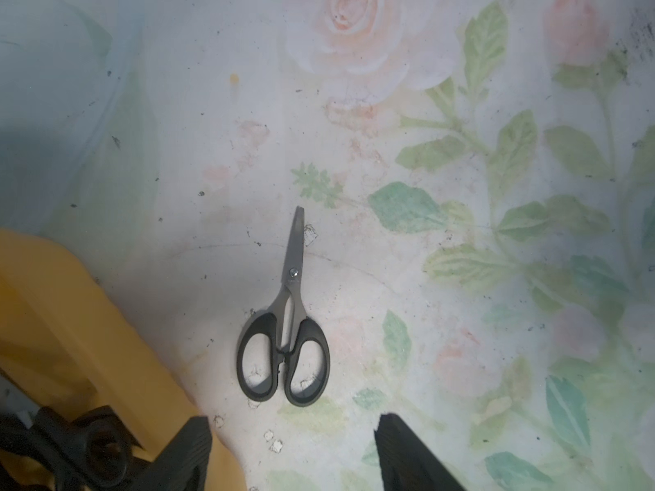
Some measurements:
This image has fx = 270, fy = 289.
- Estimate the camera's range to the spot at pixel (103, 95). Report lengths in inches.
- Approximately 6.5 inches.
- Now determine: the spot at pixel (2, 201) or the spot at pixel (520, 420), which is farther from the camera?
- The spot at pixel (520, 420).
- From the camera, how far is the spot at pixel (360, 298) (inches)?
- Approximately 7.2 inches.
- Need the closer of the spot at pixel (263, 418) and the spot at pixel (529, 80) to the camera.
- The spot at pixel (263, 418).
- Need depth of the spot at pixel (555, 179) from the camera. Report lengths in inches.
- Approximately 8.2 inches.
